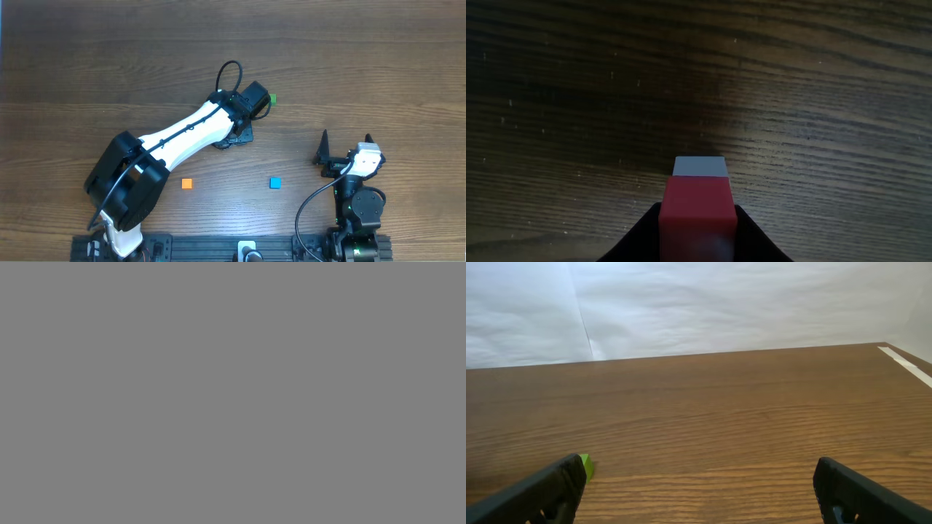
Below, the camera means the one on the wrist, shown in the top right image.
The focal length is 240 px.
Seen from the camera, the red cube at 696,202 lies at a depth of nine centimetres.
